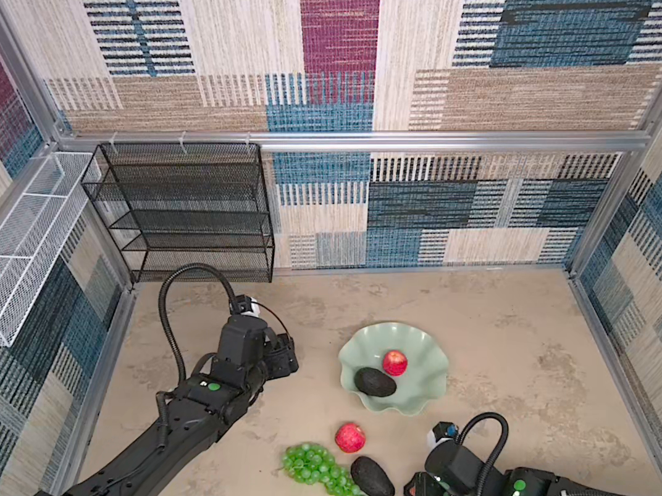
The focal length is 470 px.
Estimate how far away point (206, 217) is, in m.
1.141
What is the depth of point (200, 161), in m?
1.021
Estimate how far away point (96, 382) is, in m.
1.080
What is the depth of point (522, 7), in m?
0.794
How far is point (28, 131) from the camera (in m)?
0.894
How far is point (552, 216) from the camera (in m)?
1.160
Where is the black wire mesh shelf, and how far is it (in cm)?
(174, 211), 112.1 cm
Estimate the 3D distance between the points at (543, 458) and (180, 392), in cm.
70.3
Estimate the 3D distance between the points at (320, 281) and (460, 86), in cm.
55.2
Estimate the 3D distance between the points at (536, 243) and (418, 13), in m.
0.659
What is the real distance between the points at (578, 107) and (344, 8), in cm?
50.7
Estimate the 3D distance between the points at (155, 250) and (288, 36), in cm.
61.9
